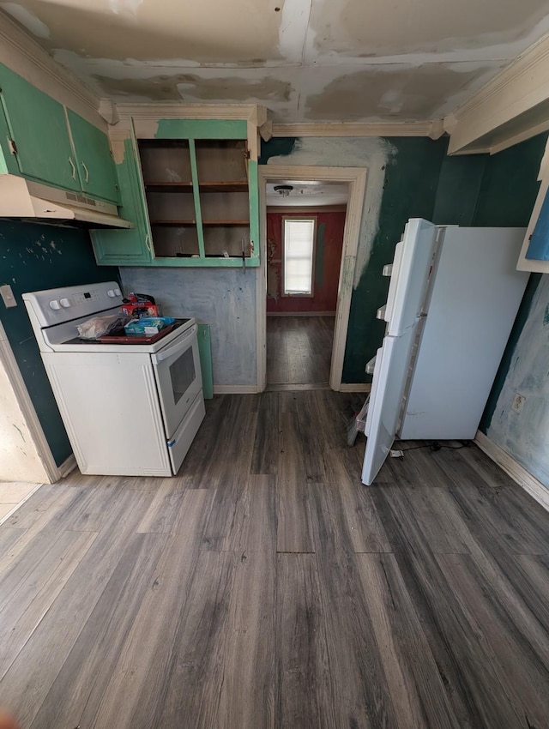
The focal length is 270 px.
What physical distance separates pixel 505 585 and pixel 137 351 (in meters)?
2.16

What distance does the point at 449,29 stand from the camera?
1.21 meters

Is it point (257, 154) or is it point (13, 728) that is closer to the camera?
point (13, 728)

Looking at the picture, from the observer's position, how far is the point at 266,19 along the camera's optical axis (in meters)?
1.16

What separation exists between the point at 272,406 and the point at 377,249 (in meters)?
1.78

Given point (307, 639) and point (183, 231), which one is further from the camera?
point (183, 231)

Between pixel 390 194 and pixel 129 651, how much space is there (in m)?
3.25

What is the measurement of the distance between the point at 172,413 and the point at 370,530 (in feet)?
4.50

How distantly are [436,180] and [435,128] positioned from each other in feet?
1.17

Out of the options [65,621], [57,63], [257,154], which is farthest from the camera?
[257,154]

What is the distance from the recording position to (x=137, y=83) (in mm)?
1635

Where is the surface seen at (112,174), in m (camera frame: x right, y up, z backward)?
(-1.19, 1.40, -1.97)

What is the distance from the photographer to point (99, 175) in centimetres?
183

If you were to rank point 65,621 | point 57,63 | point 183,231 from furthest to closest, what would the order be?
point 183,231 > point 57,63 > point 65,621

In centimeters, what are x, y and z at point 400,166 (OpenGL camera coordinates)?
(105, 165, -223)

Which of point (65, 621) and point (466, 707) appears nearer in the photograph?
point (466, 707)

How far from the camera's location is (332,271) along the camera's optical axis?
19.3ft

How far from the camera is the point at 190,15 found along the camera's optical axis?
115 cm

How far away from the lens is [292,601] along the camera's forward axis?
45.9 inches

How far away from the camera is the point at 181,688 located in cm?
93

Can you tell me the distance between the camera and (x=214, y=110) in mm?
1894

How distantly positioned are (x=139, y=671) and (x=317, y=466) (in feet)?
4.26

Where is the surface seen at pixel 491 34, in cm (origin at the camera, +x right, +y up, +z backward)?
(100, 153, -124)
